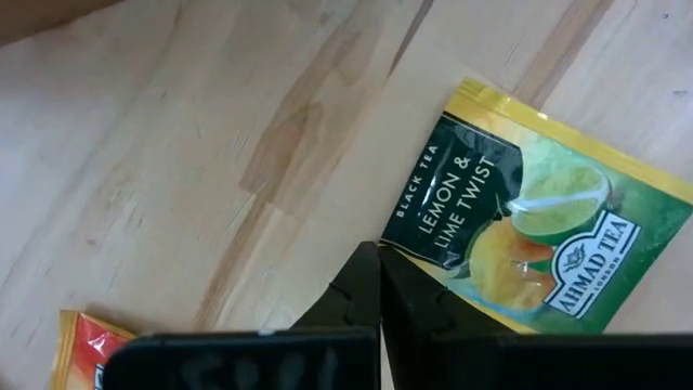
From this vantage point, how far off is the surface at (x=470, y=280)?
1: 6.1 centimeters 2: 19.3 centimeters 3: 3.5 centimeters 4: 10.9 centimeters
4
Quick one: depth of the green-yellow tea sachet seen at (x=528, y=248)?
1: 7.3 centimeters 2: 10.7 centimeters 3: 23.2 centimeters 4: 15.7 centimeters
2
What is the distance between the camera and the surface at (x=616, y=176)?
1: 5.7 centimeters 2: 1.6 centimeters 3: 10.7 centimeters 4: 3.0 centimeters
3
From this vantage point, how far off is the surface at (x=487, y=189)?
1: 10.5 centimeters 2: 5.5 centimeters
1
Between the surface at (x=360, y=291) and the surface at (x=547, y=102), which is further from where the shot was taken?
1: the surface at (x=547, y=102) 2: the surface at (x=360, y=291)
1
